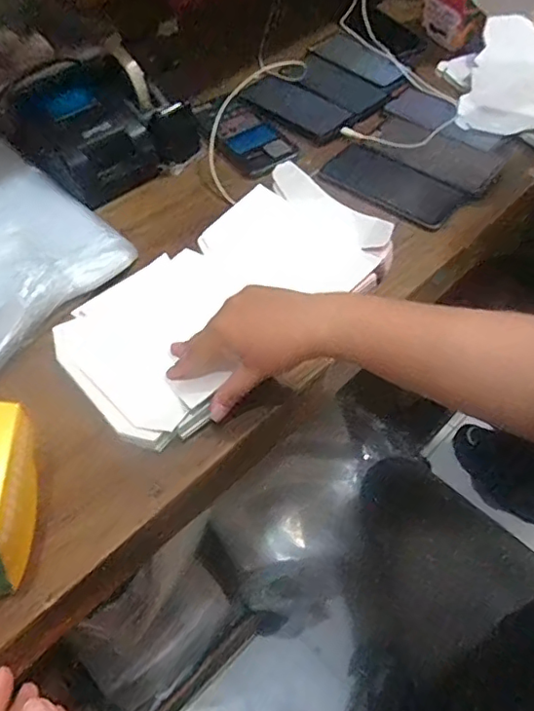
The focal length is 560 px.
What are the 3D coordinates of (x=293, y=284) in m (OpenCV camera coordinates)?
(0.028, -0.073, 0.583)

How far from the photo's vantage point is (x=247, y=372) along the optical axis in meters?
0.466

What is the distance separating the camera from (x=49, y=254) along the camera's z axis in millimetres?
605

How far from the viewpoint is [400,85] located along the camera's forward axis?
2.572ft

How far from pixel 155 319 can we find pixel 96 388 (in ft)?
0.296

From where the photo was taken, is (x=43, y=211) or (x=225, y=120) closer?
(x=43, y=211)

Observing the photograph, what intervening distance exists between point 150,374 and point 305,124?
16.72 inches

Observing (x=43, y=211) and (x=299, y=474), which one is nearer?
(x=43, y=211)

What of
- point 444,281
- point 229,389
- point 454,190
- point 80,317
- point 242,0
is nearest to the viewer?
point 229,389

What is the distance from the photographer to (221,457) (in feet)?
1.585

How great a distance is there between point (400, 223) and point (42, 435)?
43.7 centimetres

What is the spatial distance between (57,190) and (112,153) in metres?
0.078

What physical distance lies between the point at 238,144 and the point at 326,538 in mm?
604

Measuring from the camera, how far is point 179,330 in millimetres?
539

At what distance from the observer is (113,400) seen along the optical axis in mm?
495

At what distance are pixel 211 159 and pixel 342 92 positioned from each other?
0.224 metres

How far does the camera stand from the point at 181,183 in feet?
2.237

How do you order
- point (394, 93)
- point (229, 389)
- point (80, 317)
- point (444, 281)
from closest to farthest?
1. point (229, 389)
2. point (80, 317)
3. point (444, 281)
4. point (394, 93)

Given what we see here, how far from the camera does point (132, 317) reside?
1.809 feet

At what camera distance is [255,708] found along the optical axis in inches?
40.66

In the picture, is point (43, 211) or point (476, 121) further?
point (476, 121)

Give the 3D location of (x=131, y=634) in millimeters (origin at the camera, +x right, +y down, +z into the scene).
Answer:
(-202, 416, 837)

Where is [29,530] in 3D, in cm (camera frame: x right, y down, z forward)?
(-17.2, 12.7, 40.7)
